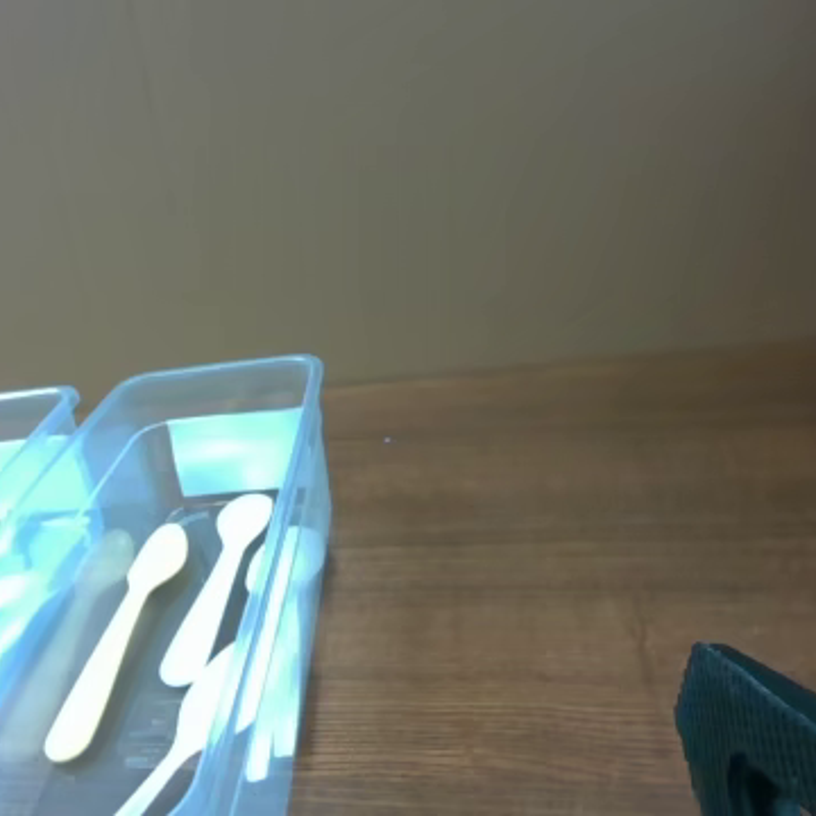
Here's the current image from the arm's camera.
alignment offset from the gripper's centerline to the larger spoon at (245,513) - left: 5.0 cm, down: 18.3 cm
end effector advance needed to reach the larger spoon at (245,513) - 32.2 cm
